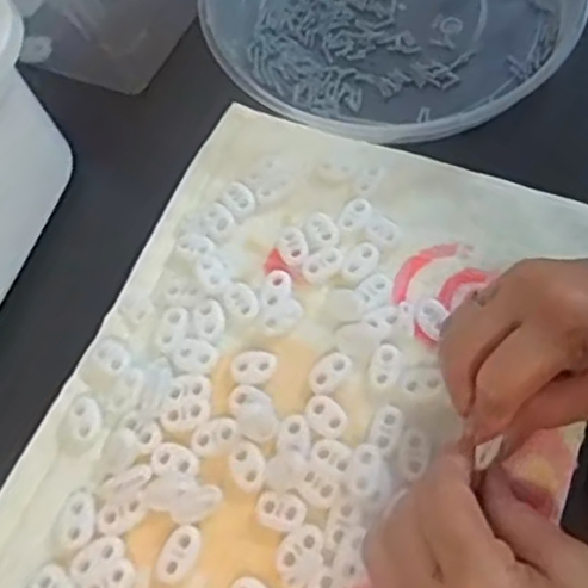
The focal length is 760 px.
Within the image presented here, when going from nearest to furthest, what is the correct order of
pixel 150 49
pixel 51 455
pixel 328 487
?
pixel 328 487, pixel 51 455, pixel 150 49

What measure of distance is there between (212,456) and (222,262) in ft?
0.31

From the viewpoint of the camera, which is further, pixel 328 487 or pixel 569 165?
pixel 569 165

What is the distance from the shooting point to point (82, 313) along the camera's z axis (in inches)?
21.24

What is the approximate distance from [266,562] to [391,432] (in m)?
0.07

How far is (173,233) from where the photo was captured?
44.1 cm

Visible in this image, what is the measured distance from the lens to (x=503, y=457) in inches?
14.06

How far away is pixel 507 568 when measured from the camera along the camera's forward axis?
0.930 ft

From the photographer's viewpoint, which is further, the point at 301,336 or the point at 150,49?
the point at 150,49

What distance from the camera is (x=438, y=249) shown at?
1.319 feet

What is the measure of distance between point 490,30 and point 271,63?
139mm

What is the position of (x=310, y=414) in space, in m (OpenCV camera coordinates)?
(0.010, 0.053, 0.382)

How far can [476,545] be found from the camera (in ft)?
0.94

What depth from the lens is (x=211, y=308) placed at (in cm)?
41.2

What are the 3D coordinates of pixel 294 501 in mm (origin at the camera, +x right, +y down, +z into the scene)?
(4, 87, 373)

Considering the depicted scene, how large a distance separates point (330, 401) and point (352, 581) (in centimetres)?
7.5

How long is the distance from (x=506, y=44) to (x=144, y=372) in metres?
0.27

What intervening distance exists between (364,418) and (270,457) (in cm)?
4.5

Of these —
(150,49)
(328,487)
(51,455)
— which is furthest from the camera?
(150,49)

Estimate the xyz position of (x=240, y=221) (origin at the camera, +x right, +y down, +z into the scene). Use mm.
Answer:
(-28, -41, 429)

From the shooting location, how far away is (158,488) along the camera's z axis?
389 mm

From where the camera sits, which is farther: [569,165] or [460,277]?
[569,165]

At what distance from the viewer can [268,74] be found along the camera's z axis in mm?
464
